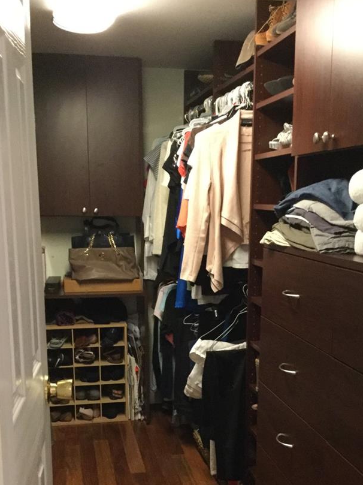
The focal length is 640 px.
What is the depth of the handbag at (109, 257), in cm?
380.7
